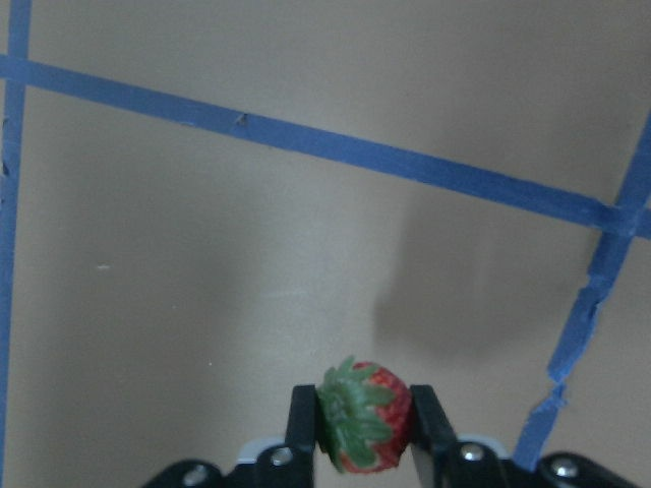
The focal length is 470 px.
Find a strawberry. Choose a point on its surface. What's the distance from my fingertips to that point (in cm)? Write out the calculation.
Where the fingertips would meet: pixel (363, 415), depth ≈ 16.0 cm
Strawberry: pixel (364, 401), depth ≈ 13.2 cm
Ahead = object depth - fingertip depth = 13.2 - 16.0 = -2.8 cm
Right of the fingertips ≈ -0.2 cm
Down from the fingertips ≈ -1.4 cm
Distance = sqrt(ahead^2 + right^2 + down^2) = sqrt((-2.8)^2 + (-0.2)^2 + (-1.4)^2) = 3.1 cm
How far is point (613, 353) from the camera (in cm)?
16.7
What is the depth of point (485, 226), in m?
0.17
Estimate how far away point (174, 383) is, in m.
0.21
